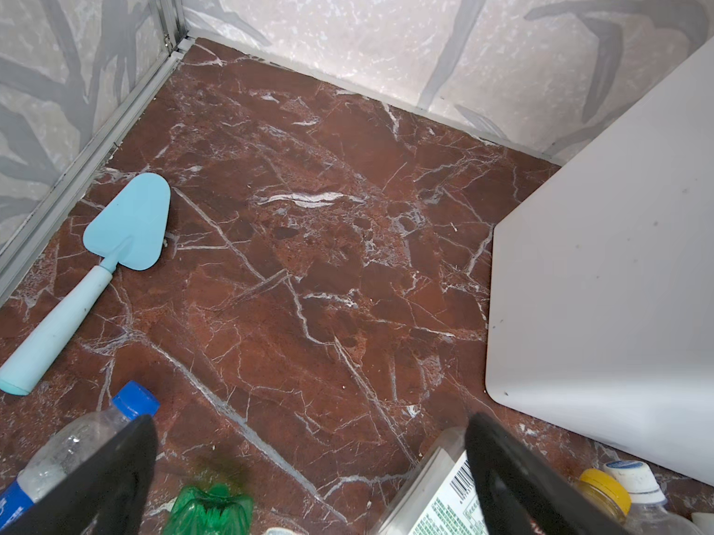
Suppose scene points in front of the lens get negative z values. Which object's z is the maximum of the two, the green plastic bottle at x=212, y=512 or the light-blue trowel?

the green plastic bottle

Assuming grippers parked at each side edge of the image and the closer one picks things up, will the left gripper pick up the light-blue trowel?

yes

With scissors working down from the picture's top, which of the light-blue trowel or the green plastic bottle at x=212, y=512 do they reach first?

the light-blue trowel

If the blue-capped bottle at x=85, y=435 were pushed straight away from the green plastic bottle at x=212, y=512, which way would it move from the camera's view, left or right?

left

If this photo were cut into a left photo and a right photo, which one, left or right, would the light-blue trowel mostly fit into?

left

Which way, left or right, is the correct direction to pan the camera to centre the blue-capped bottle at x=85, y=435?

left

